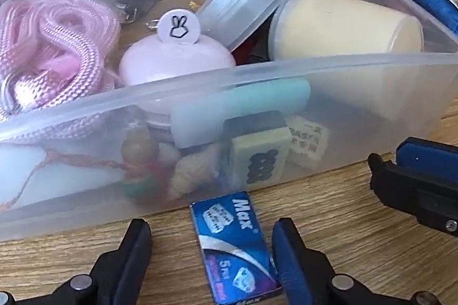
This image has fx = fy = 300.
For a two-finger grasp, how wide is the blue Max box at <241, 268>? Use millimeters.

About 26mm.

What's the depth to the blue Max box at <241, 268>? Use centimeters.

About 11.0cm.

